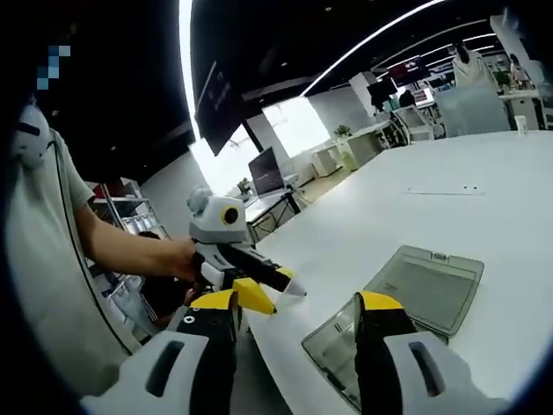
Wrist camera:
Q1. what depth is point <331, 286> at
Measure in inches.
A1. 13.5 in.

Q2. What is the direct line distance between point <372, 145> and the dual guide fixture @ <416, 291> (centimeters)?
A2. 421.7 cm.

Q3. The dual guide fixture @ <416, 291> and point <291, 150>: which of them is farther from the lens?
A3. Point <291, 150>.

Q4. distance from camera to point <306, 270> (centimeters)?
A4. 44.7 cm.

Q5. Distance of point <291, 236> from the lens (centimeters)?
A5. 69.6 cm.

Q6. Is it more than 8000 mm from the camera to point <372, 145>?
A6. No.

